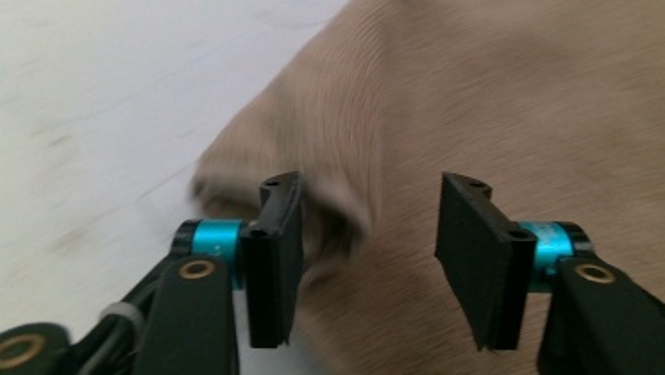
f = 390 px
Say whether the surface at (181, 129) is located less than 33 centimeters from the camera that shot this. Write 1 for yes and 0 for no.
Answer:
1
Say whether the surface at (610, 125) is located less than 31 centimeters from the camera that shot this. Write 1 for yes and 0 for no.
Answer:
1
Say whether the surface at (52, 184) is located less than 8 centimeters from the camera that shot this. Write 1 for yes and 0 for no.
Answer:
0
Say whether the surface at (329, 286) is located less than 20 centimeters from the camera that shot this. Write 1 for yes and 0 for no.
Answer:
1
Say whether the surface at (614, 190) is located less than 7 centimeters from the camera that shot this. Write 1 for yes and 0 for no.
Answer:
0
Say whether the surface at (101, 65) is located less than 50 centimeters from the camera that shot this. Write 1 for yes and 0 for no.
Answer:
1
